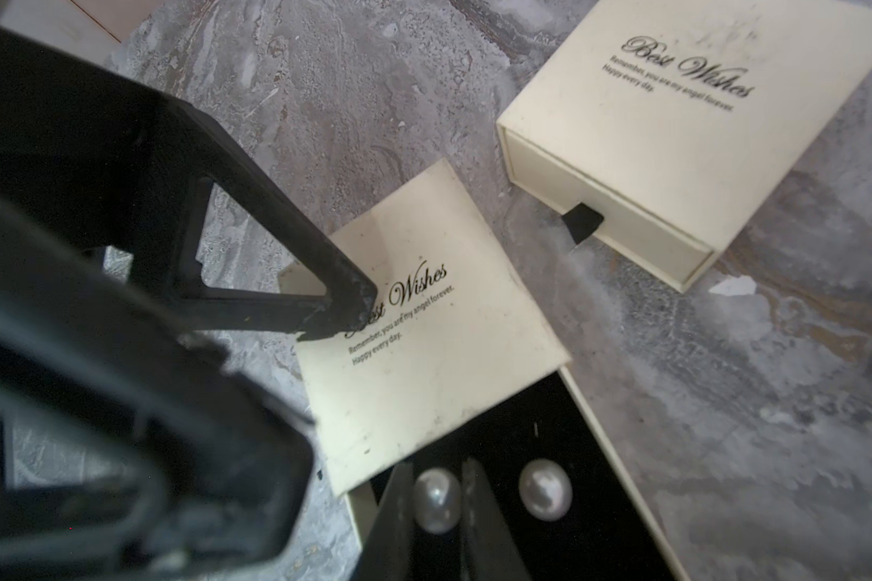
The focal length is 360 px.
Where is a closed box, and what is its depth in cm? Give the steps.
Location: (695, 105)
Opposite edges: (592, 8), (790, 168)
Apparent size = √((790 - 592)² + (168 - 8)²) = 255 px
Real size ≈ 8.1 cm
Distance = focal length · real size / apparent size = 360 · 8.1 / 255 = 11.4 cm
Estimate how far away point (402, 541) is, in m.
0.069
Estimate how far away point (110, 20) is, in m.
0.373
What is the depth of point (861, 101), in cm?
12.3
